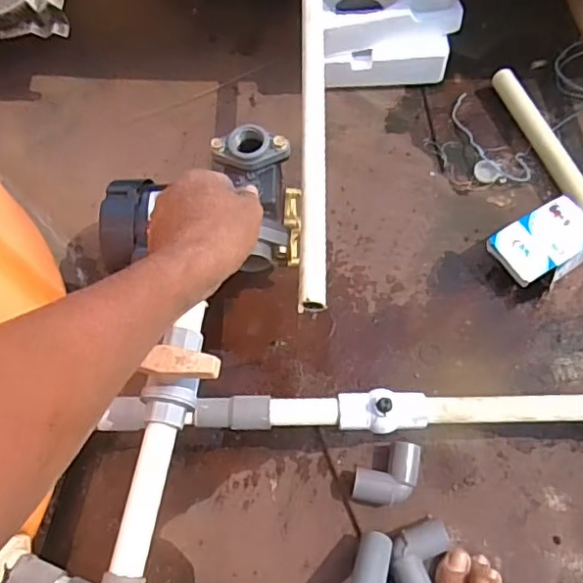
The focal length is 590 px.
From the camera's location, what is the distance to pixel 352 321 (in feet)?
2.465

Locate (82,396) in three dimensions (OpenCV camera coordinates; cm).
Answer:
(-10.6, 5.3, 30.1)

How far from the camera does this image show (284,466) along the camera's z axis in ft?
2.234

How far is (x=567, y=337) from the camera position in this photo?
72.0 centimetres

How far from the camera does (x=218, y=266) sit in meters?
0.415

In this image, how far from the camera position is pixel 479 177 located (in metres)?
0.831

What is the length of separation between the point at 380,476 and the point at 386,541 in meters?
0.064

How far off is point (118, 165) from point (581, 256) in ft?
2.190

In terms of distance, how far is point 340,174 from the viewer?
0.852m

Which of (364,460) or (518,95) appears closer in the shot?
(364,460)

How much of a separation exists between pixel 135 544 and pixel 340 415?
22.0cm

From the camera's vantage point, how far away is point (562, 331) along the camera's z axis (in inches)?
28.54

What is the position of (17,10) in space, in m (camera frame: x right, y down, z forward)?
(-0.386, -0.396, 0.823)

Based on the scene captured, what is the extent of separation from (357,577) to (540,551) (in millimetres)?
204

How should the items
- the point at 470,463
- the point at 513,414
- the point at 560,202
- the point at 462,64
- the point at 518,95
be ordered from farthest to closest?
1. the point at 462,64
2. the point at 518,95
3. the point at 560,202
4. the point at 470,463
5. the point at 513,414

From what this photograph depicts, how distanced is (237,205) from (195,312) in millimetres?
155

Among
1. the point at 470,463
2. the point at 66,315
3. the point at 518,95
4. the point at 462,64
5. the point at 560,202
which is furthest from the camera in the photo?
the point at 462,64

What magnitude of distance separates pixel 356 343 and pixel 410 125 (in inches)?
14.27

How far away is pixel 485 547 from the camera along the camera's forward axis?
2.062ft

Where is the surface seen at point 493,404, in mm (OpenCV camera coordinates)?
(208, 116, 604)

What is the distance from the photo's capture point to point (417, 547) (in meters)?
0.609

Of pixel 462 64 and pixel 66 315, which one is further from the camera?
pixel 462 64

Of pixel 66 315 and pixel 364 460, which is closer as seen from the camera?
pixel 66 315
